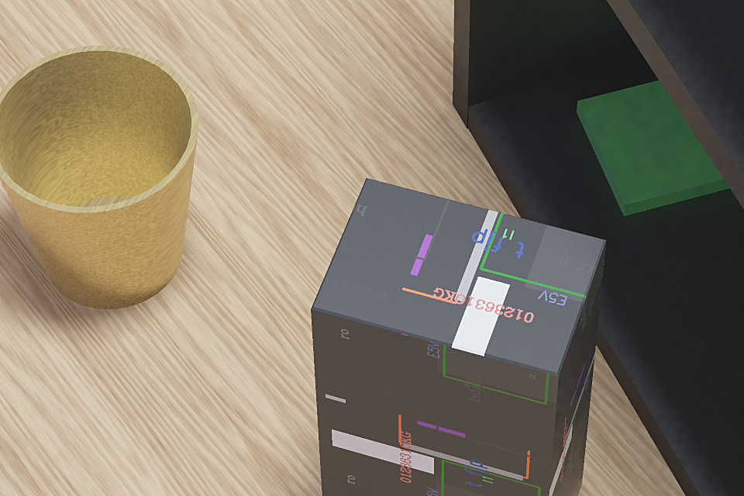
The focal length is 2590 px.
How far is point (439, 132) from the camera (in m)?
1.20
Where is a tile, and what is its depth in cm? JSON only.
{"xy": [647, 148], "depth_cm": 115.8}
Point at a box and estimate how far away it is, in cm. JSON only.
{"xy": [454, 350], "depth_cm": 91.9}
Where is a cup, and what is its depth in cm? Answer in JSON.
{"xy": [100, 156], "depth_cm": 115.5}
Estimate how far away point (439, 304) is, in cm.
92.7
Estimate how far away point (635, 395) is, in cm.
109.9
